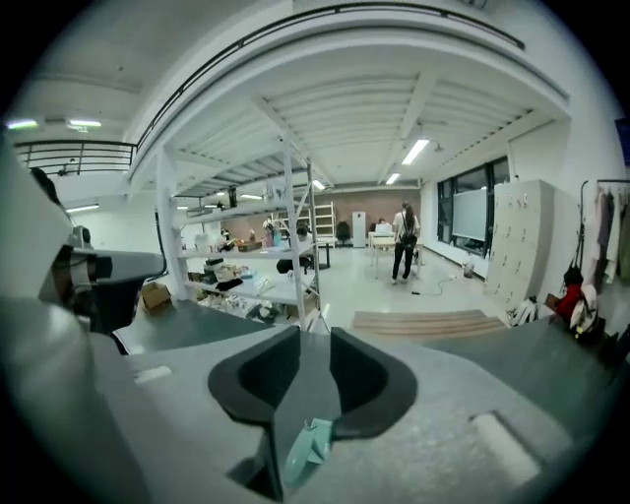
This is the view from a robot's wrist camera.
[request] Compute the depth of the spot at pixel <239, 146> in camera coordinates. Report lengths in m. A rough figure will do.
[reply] Roughly 2.35 meters.
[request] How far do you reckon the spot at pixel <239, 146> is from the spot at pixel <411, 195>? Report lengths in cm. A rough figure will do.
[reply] Somewhere around 613 centimeters.
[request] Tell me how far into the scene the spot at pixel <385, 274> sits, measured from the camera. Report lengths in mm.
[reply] Around 3306 millimeters.
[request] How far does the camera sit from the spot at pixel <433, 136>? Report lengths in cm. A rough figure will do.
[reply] It's roughly 202 centimeters from the lens.
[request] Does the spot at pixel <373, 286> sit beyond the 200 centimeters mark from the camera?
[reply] yes
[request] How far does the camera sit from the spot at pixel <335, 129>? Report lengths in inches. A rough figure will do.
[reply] Somewhere near 86 inches.
